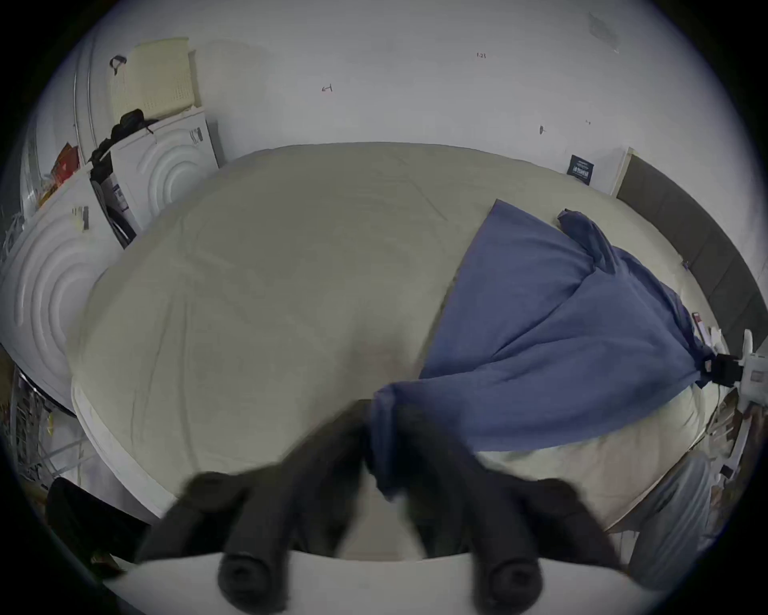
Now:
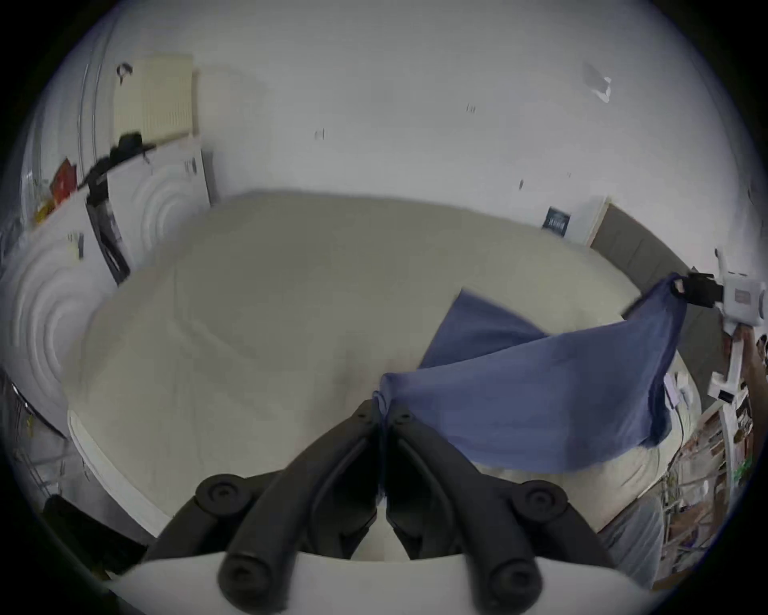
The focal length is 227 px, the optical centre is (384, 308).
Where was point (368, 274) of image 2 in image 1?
[391, 194]
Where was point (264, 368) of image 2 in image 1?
[272, 281]
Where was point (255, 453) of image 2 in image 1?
[251, 381]
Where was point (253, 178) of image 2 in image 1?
[261, 139]
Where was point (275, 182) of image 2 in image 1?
[284, 140]
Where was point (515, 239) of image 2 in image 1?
[540, 180]
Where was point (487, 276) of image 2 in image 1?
[518, 202]
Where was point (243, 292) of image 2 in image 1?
[253, 221]
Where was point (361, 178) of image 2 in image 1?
[374, 126]
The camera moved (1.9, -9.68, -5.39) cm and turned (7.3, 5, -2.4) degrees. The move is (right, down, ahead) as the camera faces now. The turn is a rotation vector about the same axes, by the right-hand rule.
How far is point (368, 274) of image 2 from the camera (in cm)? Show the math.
In image 1: (391, 194)
Lens distortion: too large to triangulate
Estimated depth: about 49.6 cm
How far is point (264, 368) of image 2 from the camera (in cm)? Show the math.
In image 1: (272, 281)
Lens distortion: too large to triangulate
Estimated depth: about 30.4 cm
